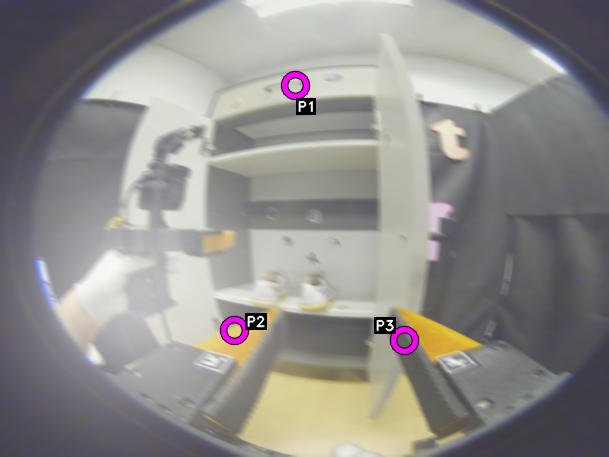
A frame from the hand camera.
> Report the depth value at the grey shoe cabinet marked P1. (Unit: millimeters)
435 mm
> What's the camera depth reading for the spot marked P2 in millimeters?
110 mm
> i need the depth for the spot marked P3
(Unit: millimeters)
95 mm
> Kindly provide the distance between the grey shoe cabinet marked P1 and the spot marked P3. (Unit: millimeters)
637 mm
